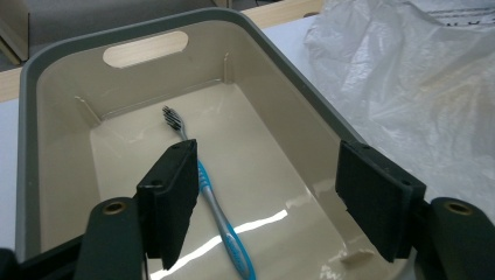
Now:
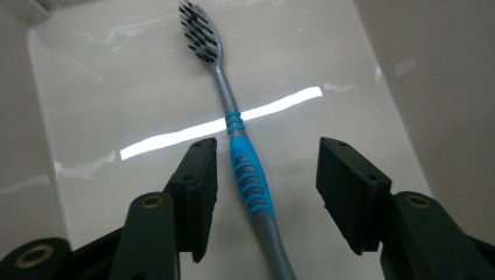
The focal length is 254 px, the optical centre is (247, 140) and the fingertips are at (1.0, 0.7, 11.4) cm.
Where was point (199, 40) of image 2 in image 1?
[171, 120]
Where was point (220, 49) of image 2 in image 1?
[182, 123]
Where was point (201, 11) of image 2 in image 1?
[173, 110]
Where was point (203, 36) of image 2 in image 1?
[173, 118]
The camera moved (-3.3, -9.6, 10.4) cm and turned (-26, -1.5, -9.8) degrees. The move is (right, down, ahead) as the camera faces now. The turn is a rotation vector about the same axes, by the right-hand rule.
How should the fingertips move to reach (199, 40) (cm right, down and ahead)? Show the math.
Same point in image 1: (171, 120)
Lens distortion: small
With the camera's turn undone = (171, 120) rotated by (26, 1.5, 9.8) degrees = (182, -24)
Shift in y = -24 − 40 = -64 px
Pixels from centre = -24 − 140 = -164 px
Depth = (focal length × move down − pixels from centre × move ahead) ÷ shift = (254 × (-9.6) − (-164) × 10.4) ÷ (-64) = (-2438.4 − (-1705.6)) ÷ (-64) = -732.8 ÷ (-64) = 11.4 cm
Right of the camera = (x − centre x) × depth ÷ focal length = (199 − 247) × 11.4 ÷ 254 = -2.2 cm
Down from the camera = (y − centre y) × depth ÷ focal length = (40 − 140) × 11.4 ÷ 254 = -4.5 cm
From the fingertips = (right, down, depth) − fingertips = (-2.2, -4.5, 11.4) − (1.0, 0.7, 11.4) = (-3.2, -5.2, 0.0) cm
Between the fingers? no
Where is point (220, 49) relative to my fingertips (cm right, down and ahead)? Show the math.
Same point in image 1: (182, 123)
Lens distortion: small
With the camera's turn undone = (182, 123) rotated by (26, 1.5, 9.8) degrees = (195, -17)
Shift in y = -17 − 49 = -66 px
Pixels from centre = -17 − 140 = -157 px
Depth = (focal length × move down − pixels from centre × move ahead) ÷ shift = (254 × (-9.6) − (-157) × 10.4) ÷ (-66) = (-2438.4 − (-1632.8)) ÷ (-66) = -805.6 ÷ (-66) = 12.2 cm
Right of the camera = (x − centre x) × depth ÷ focal length = (220 − 247) × 12.2 ÷ 254 = -1.3 cm
Down from the camera = (y − centre y) × depth ÷ focal length = (49 − 140) × 12.2 ÷ 254 = -4.4 cm
From the fingertips = (right, down, depth) − fingertips = (-1.3, -4.4, 12.2) − (1.0, 0.7, 11.4) = (-2.3, -5.1, 0.8) cm
Between the fingers? no
